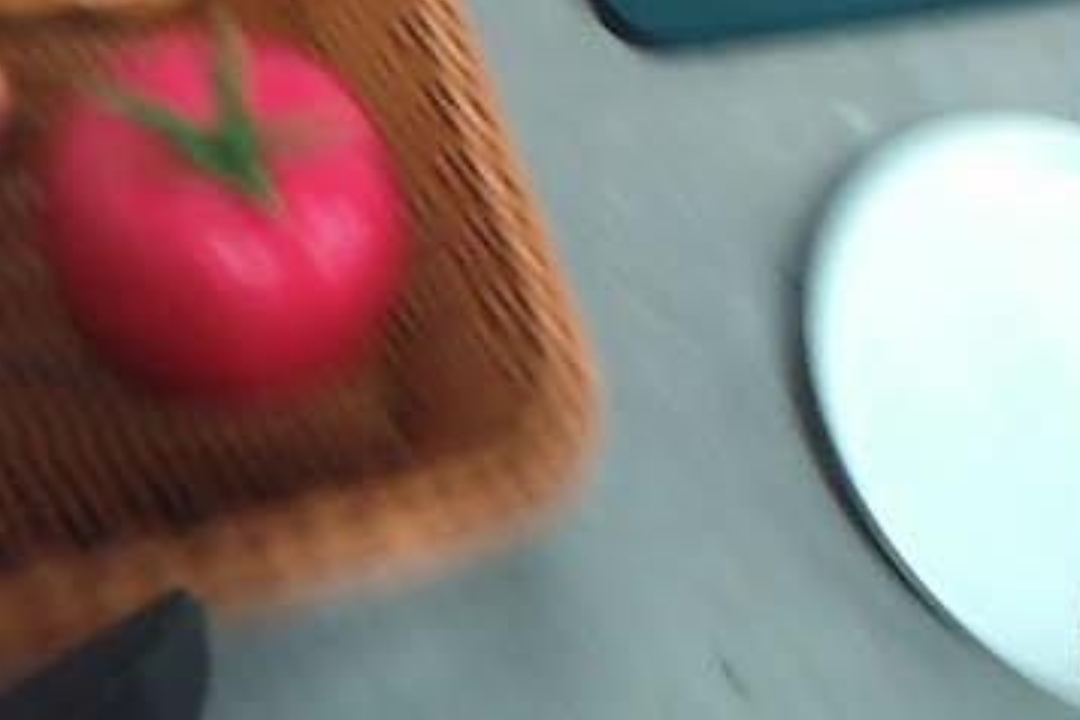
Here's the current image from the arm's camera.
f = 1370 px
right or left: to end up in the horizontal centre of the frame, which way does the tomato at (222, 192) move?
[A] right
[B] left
A

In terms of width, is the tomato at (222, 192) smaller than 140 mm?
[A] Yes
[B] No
A

